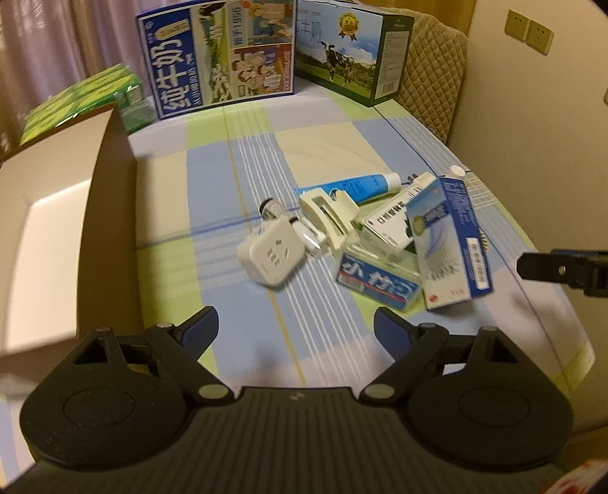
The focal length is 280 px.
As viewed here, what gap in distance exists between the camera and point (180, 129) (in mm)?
455

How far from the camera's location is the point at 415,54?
0.622 metres

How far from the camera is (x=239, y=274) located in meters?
0.294

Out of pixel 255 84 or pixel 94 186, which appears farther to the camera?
pixel 255 84

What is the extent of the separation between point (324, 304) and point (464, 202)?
17.4 cm

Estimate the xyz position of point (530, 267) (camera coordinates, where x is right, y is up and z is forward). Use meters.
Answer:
(0.163, -0.018, 0.149)

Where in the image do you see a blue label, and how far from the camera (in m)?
(378, 274), 0.246 m

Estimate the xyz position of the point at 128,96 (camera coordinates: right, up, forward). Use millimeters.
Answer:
(-304, 259, 392)

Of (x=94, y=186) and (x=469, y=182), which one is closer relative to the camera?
(x=94, y=186)

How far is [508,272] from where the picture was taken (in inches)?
11.83

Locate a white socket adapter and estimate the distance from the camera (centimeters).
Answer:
[272, 257], 26.5 centimeters

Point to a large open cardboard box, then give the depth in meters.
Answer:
(61,213), 0.329 meters

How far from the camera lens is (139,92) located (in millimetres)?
402

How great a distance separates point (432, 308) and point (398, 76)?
1.656 feet

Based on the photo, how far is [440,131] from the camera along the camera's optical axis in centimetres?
85.3

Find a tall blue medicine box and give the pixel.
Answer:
(450, 243)

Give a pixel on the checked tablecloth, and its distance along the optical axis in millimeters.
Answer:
(266, 160), 405 millimeters

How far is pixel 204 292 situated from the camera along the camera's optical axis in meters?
0.279

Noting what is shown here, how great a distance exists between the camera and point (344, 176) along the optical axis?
391mm

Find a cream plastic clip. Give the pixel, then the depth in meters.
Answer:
(329, 217), 0.320 meters

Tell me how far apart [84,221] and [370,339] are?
27.2 centimetres

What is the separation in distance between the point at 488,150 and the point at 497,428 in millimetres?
1042

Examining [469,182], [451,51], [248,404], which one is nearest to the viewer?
[248,404]
